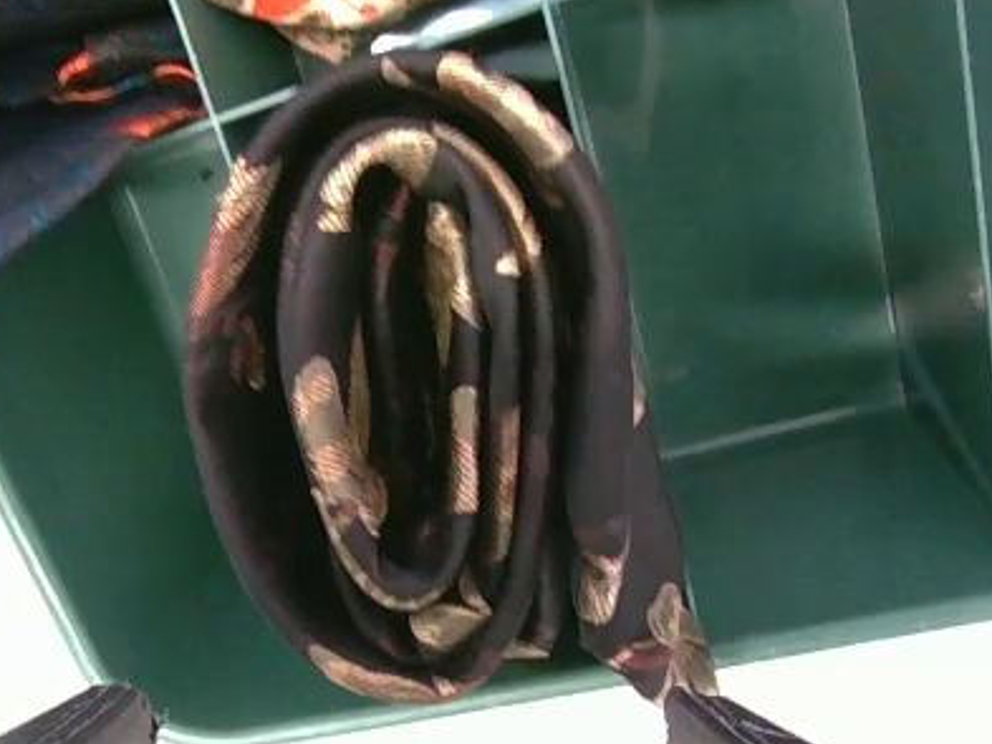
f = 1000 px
### Does the fabric at (x=420, y=419) measure less than 1.2 inches from side to side? Return a boolean.
False

### Ranking the green tray and the fabric at (x=420, y=419) by distance from the camera, which comes out farther?
The green tray is the farther one.

